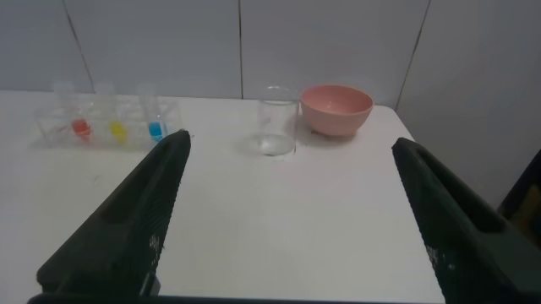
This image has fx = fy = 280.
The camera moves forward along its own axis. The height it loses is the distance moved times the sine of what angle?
Roughly 35 deg

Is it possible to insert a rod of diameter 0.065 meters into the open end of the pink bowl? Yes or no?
Yes

